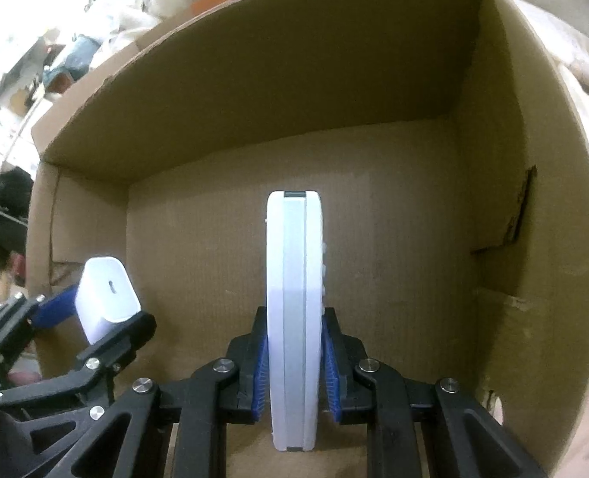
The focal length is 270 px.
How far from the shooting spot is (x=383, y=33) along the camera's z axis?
0.085 metres

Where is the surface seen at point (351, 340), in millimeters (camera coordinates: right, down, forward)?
(21, 37, 91)

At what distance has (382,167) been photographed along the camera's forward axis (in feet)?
0.499

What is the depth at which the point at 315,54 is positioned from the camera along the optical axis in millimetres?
103

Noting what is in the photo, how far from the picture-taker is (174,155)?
0.642 ft

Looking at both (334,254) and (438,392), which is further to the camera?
(334,254)

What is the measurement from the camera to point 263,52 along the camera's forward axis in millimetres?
101

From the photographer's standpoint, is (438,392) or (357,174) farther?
(357,174)

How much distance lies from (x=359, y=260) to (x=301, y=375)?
77mm

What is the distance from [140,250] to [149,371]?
11.5 cm

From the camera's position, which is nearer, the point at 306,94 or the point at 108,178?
the point at 306,94

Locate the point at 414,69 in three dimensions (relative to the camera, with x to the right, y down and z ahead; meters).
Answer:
(0.060, -0.087, 0.105)

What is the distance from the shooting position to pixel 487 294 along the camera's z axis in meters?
0.102

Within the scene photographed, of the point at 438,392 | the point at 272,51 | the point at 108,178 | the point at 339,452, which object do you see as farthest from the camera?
the point at 108,178

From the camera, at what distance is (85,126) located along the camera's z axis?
5.00 inches

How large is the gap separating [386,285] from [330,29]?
13.3cm

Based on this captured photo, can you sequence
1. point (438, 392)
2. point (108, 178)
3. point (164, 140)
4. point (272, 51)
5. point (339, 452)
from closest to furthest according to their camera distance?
point (438, 392)
point (272, 51)
point (339, 452)
point (164, 140)
point (108, 178)

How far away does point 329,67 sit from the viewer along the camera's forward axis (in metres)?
0.113

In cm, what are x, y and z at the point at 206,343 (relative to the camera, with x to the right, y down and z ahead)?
(-6.5, 7.7, 17.8)

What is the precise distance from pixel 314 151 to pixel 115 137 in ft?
0.476

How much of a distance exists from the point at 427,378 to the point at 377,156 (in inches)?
5.32

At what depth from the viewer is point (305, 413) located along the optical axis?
9.6 centimetres

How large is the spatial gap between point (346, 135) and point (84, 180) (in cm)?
21.8
